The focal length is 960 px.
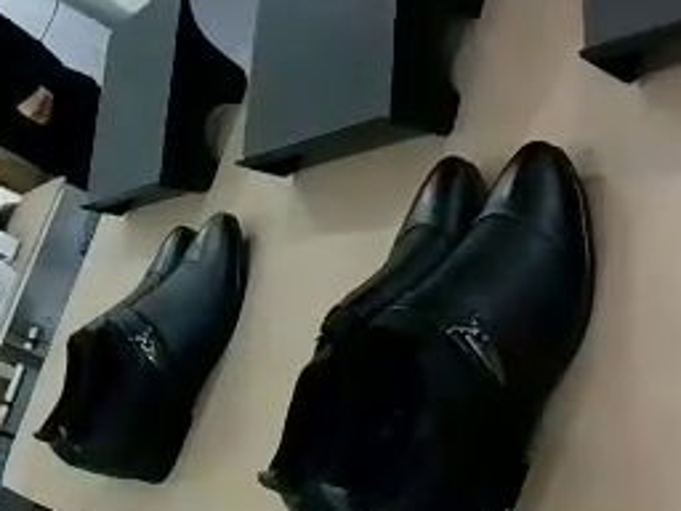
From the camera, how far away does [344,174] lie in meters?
0.852

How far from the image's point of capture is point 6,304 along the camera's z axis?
1991mm

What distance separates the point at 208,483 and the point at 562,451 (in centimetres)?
36.6

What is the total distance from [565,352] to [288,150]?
14.03 inches

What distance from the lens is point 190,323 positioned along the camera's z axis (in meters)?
0.866

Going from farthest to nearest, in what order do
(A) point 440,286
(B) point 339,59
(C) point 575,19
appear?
(B) point 339,59, (C) point 575,19, (A) point 440,286

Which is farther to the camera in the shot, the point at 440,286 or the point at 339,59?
the point at 339,59

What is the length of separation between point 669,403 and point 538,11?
14.04 inches

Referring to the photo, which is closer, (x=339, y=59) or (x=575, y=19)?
(x=575, y=19)

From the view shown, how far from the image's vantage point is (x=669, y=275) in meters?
0.524

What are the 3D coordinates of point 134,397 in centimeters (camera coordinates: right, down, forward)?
(-18.1, 12.6, 83.3)

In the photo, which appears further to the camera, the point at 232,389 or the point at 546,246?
the point at 232,389

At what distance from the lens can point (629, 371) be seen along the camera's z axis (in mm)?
517

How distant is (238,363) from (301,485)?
0.306 meters

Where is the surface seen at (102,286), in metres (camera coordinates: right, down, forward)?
(-0.300, 0.038, 1.193)

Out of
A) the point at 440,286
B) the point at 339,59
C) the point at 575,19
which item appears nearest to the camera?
the point at 440,286

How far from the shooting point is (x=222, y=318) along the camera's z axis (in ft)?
2.885

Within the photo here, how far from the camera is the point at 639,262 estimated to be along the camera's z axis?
0.545 meters

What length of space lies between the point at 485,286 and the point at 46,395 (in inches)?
31.42

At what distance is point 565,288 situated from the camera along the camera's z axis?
0.555 meters

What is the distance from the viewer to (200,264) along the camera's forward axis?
0.900 meters

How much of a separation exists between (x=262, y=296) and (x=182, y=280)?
0.084 meters

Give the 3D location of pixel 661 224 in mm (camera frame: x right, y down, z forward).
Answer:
(188, -19, 543)
